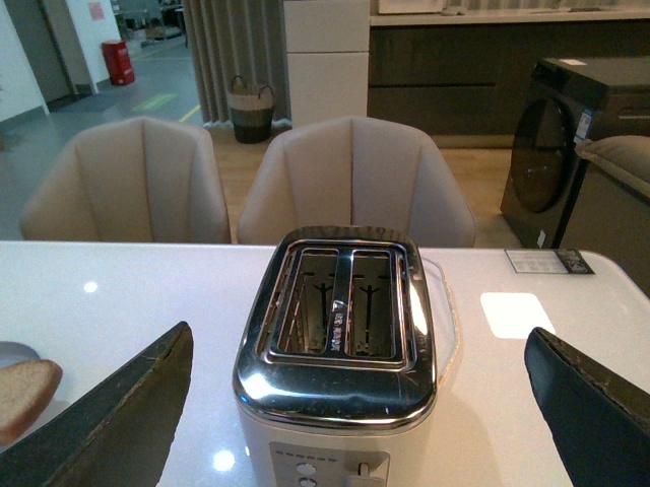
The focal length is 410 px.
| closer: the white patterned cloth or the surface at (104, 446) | can't see any white patterned cloth |
